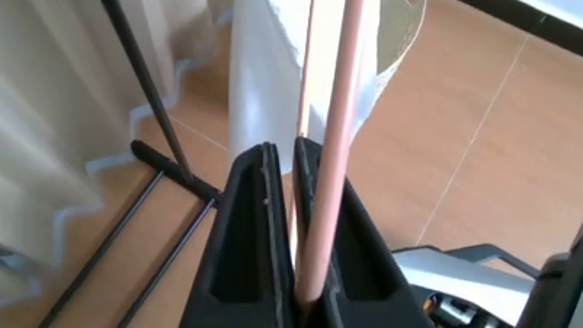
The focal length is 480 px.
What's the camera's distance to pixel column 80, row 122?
1035 mm
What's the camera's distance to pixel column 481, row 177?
1327 mm
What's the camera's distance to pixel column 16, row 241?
998 mm
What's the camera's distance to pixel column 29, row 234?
1052 mm
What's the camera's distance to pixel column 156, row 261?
1184 mm
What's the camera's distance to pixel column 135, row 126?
1309 mm
